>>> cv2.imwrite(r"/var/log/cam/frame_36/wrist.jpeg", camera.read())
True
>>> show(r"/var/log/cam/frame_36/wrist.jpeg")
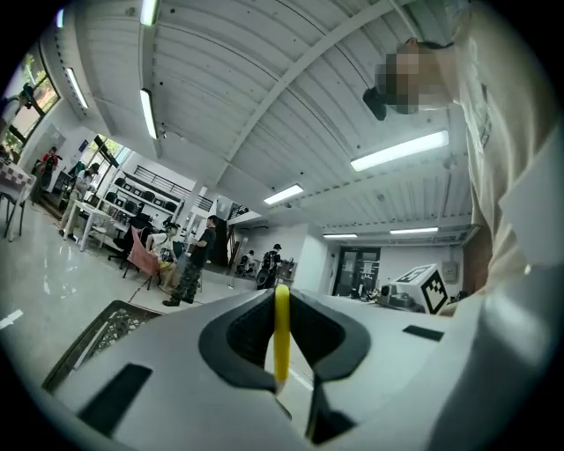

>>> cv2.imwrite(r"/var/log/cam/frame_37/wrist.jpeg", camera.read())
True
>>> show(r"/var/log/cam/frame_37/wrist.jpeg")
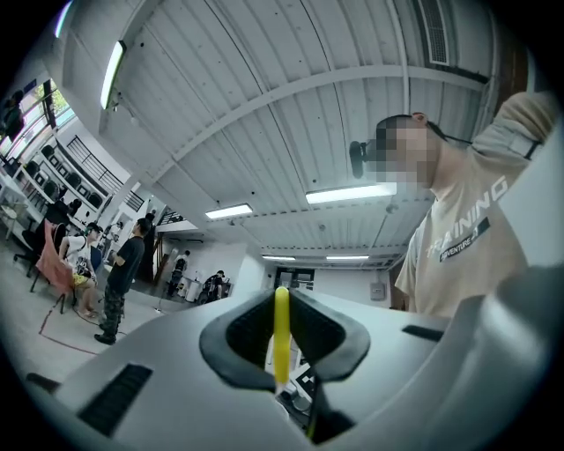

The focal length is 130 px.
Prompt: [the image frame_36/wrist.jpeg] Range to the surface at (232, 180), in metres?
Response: Its depth is about 3.39 metres.

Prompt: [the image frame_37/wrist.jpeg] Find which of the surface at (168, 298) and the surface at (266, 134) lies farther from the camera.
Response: That's the surface at (168, 298).

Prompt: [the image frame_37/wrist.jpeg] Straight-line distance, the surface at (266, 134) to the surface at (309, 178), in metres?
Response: Straight line: 0.90 metres.

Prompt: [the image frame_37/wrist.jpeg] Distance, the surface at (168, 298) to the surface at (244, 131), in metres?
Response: Best guess: 4.61 metres.

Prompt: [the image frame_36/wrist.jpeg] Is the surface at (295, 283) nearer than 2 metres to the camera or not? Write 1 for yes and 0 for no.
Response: 0

